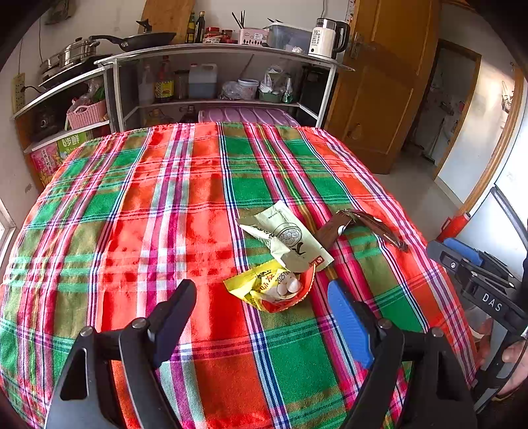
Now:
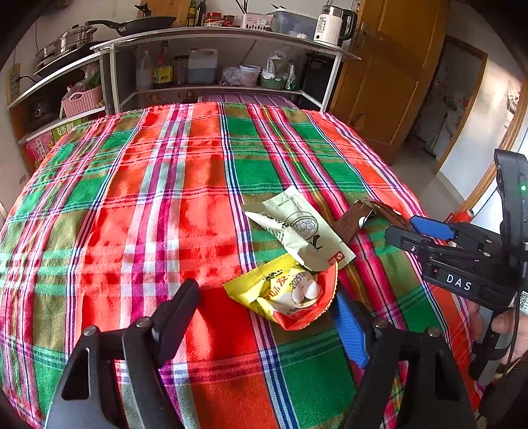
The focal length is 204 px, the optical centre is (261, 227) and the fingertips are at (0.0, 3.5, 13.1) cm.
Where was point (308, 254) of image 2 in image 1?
[290, 258]
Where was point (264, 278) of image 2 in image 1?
[256, 276]
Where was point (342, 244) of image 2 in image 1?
[322, 250]
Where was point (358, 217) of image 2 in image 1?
[338, 226]
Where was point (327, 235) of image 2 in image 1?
[309, 242]
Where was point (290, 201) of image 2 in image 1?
[278, 213]
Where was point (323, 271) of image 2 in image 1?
[304, 272]
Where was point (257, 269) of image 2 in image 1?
[251, 270]
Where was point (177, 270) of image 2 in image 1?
[184, 269]
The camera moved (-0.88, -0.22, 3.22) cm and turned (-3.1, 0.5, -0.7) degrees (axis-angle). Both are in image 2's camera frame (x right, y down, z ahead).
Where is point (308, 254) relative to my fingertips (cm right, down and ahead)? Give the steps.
Match in image 1: (290, 258)
Lens distortion: small
With the camera's turn undone = (290, 258) rotated by (3.1, -0.5, 0.7) degrees = (288, 247)
Shift in x = 288 - 308 = -20 px
Pixels from centre = 288 - 261 = 27 px
Depth = (focal length * move right - pixels from centre * move ahead) / shift = (204 * (-0.88) - 27 * 3.22) / (-20) = (-179.52 - 86.94) / (-20) = -266.46 / (-20) = 13.3 cm
Right of the camera = (x - centre x) * depth / focal length = (308 - 261) * 13.3 / 204 = 3.1 cm
Down from the camera = (y - centre y) * depth / focal length = (254 - 227) * 13.3 / 204 = 1.8 cm
From the fingertips = (right, down, depth) - fingertips = (3.1, 1.8, 13.3) - (0.0, 3.5, 13.1) = (3.1, -1.7, 0.2) cm
Would the fingertips close on that exact spot? maybe
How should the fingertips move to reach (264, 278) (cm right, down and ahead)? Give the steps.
Match in image 1: (256, 276)
Lens distortion: small
With the camera's turn undone = (256, 276) rotated by (3.1, -0.5, 0.7) degrees = (254, 264)
Shift in y = 264 - 278 = -14 px
Pixels from centre = 264 - 227 = 37 px
Depth = (focal length * move down - pixels from centre * move ahead) / shift = (204 * (-0.22) - 37 * 3.22) / (-14) = (-44.88 - 119.14) / (-14) = -164.02 / (-14) = 11.7 cm
Right of the camera = (x - centre x) * depth / focal length = (264 - 261) * 11.7 / 204 = 0.2 cm
Down from the camera = (y - centre y) * depth / focal length = (278 - 227) * 11.7 / 204 = 2.9 cm
From the fingertips = (right, down, depth) - fingertips = (0.2, 2.9, 11.7) - (0.0, 3.5, 13.1) = (0.2, -0.6, -1.4) cm
Would the fingertips close on that exact spot? yes
